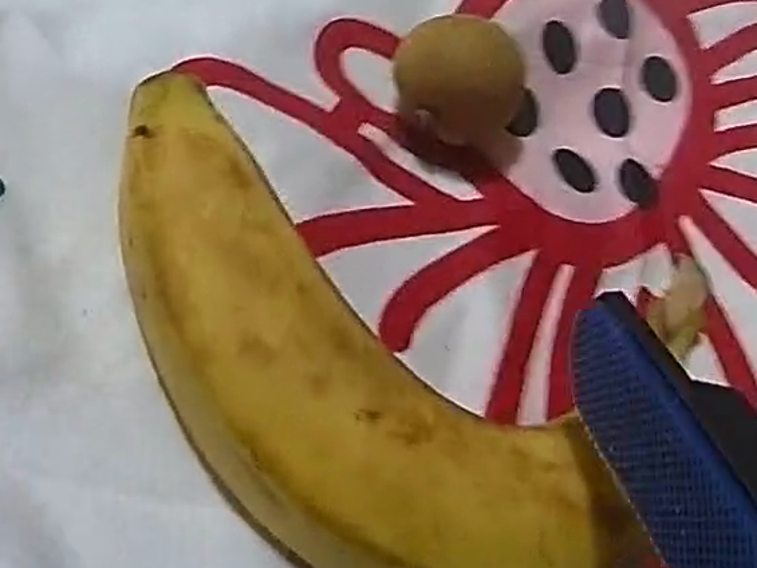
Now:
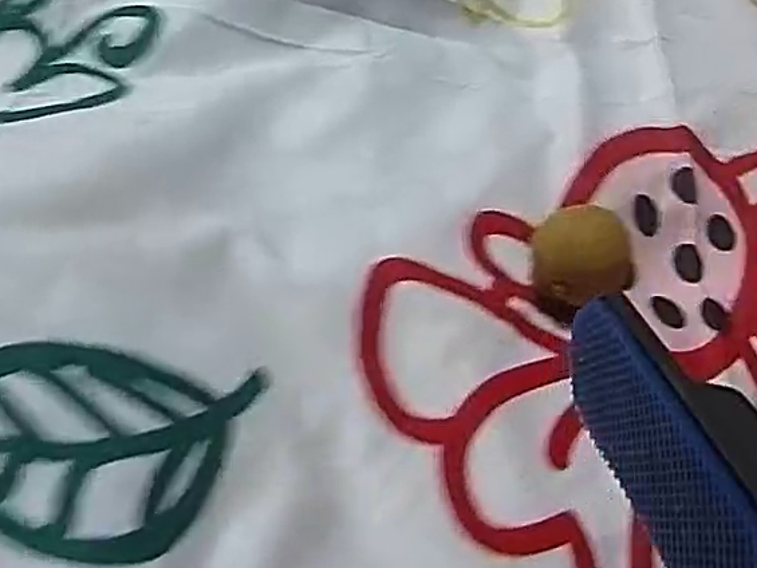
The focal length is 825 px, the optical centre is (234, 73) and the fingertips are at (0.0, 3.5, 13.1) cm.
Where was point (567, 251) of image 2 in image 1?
[433, 64]
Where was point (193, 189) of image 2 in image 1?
out of view
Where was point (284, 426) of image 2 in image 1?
[13, 249]
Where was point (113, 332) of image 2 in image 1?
out of view
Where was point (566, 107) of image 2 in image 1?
out of view
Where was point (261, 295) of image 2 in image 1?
[24, 90]
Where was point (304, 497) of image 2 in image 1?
[22, 340]
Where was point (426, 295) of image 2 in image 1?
[242, 106]
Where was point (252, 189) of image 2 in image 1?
out of view
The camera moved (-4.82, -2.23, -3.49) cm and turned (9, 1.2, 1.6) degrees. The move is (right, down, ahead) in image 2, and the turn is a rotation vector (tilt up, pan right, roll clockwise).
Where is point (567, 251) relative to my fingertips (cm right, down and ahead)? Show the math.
Same point in image 1: (433, 64)
Lens distortion: too large to triangulate
Depth by eye: about 19.5 cm
Right of the camera: about 8.5 cm
Down from the camera: about 4.5 cm
Offset = (right, down, depth) - fingertips = (8.5, 4.5, 19.5) - (0.0, 3.5, 13.1) = (8.5, 1.0, 6.4) cm
Would closing now pinch that exact spot? no
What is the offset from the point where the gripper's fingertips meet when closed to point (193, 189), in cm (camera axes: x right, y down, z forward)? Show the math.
Same point in image 1: out of view, so can't triangulate
Depth by eye: about 19.3 cm
Right of the camera = (x - centre x) * depth / focal length = (193 - 234) * 19.3 / 825 = -1.0 cm
Down from the camera = (y - centre y) * depth / focal length = (189 - 73) * 19.3 / 825 = 2.7 cm
Offset = (right, down, depth) - fingertips = (-1.0, 2.7, 19.3) - (0.0, 3.5, 13.1) = (-1.0, -0.8, 6.2) cm
Would closing now pinch that exact spot? no
